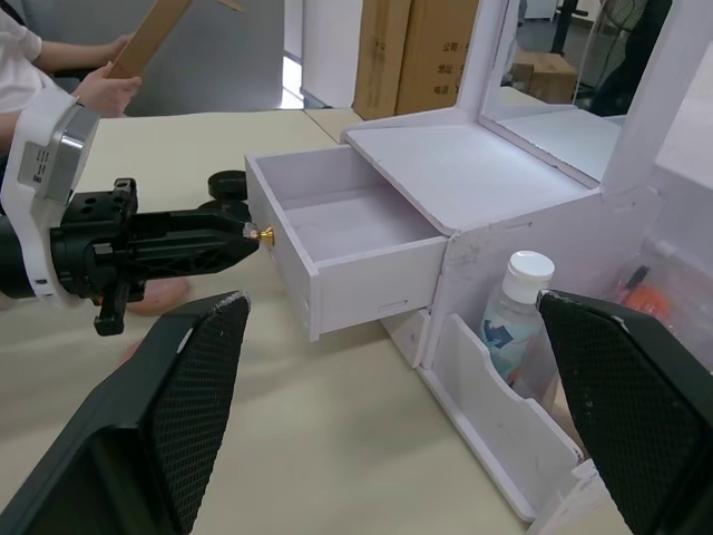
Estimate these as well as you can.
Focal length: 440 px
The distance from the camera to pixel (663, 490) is 2.5 in.
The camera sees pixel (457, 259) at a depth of 9.6 in.
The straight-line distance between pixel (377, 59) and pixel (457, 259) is 19.7 in.
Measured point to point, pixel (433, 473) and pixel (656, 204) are 9.0 in apart.
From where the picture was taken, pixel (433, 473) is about 9.7 in away.
